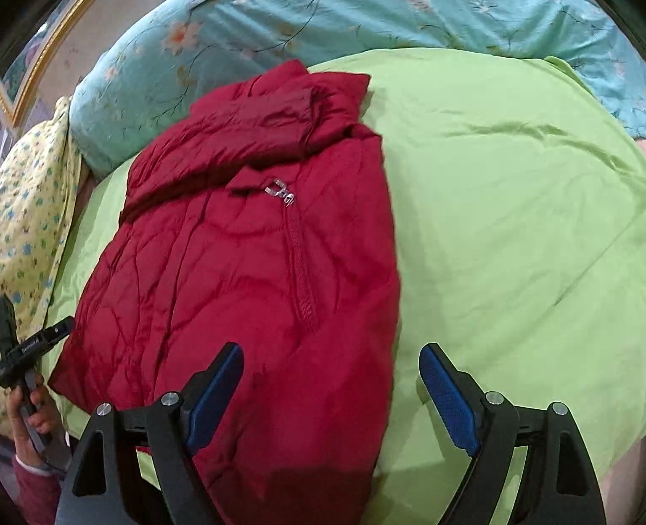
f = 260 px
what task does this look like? Probably folding a garment
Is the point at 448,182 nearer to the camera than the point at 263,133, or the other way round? the point at 448,182
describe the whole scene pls A red quilted garment with a zipper lies on light green fabric, with a blue floral pillow or cover behind it. Two black gripper jaws with blue pads show along the bottom. On the left, a hand holds a black device near some pale yellow patterned cloth.
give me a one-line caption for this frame A folded red garment lies on light green bedding between two black gripper jaws.
